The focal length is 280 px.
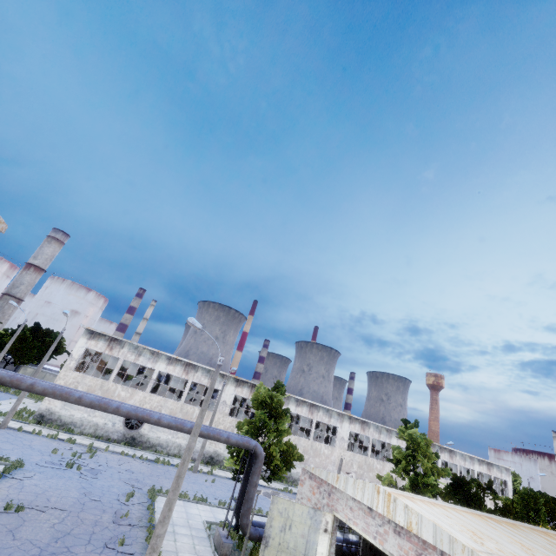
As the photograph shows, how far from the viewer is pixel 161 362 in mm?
33406

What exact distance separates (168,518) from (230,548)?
554 centimetres

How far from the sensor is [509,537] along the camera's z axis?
9633mm

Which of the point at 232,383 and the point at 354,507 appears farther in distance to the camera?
the point at 232,383

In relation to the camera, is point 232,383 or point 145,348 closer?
point 145,348

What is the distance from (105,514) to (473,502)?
27557 millimetres

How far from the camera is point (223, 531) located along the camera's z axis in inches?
621

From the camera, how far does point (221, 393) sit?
3072 centimetres

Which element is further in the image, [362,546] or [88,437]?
[88,437]

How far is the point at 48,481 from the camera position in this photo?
16703 millimetres

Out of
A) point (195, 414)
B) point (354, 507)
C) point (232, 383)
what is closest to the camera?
point (354, 507)

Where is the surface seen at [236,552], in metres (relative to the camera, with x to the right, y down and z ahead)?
(-2.26, 15.04, 15.20)

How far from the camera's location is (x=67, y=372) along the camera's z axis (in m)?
29.7

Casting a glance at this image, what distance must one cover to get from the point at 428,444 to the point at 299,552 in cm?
1742

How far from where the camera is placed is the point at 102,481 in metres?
19.0

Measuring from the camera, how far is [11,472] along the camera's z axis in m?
16.4

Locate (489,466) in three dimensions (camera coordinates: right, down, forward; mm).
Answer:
(36644, 32731, 48156)

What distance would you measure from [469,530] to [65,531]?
54.3ft

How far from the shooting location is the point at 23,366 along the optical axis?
141 feet

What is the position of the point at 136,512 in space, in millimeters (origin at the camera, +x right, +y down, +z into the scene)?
(-8284, 13738, 16312)

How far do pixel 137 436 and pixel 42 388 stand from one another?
20682 millimetres

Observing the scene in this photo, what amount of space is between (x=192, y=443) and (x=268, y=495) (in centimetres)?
2062

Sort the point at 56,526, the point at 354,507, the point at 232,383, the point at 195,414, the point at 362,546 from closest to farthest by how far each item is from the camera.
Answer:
the point at 354,507, the point at 56,526, the point at 362,546, the point at 195,414, the point at 232,383
